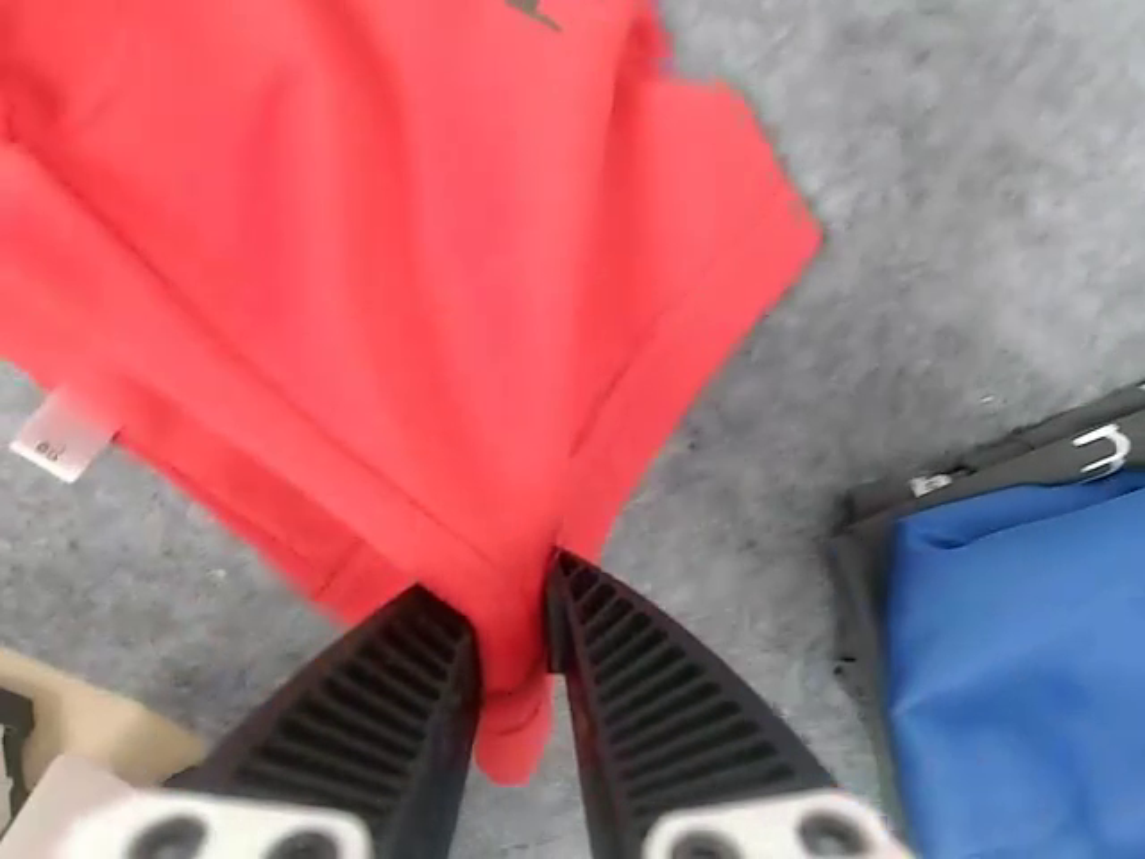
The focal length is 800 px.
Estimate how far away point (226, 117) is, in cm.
16.6
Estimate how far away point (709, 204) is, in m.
0.189
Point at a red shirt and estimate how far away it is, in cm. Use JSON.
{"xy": [358, 267], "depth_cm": 16.2}
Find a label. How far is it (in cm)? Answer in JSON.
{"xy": [45, 435], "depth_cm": 18.4}
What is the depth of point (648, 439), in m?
0.198
